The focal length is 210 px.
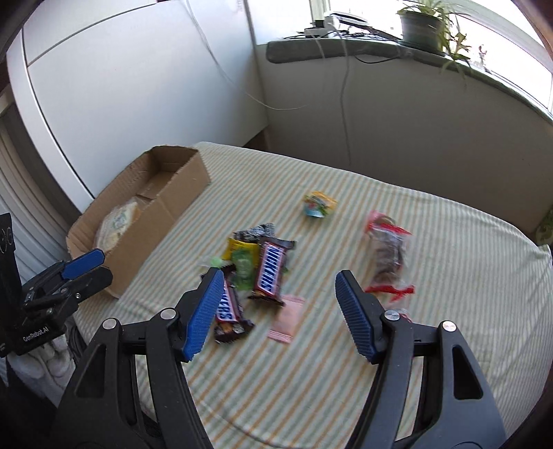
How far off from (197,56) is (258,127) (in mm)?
353

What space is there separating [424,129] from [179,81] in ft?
2.08

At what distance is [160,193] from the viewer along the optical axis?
249mm

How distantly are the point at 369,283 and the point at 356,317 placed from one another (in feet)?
0.45

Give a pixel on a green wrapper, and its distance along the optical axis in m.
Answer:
(244,266), 0.224 m

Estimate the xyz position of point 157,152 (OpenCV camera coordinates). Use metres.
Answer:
(-0.242, -0.130, 0.364)

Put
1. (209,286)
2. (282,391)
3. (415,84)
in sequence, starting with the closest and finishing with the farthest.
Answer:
1. (209,286)
2. (282,391)
3. (415,84)

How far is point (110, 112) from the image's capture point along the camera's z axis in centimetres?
27.5

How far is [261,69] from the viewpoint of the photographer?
0.57 meters

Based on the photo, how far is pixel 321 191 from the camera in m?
0.29

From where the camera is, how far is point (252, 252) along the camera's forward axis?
23.2cm

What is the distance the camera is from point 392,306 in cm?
17.5

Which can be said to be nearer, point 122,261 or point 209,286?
point 209,286

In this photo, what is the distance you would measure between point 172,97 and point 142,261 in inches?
14.50

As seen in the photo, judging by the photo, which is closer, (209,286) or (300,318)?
(209,286)

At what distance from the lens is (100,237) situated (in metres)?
0.24

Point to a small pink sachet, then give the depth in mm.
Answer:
(288, 323), 182 mm

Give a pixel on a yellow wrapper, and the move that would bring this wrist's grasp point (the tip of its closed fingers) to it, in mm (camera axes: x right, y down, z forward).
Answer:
[238, 249], offset (-45, 0, 106)

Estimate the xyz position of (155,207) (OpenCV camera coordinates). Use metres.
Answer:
(-0.161, -0.013, 0.246)

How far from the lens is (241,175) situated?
345mm

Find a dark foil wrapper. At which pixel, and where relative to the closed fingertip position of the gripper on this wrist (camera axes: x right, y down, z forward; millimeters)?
(256, 230), offset (-27, -21, 123)
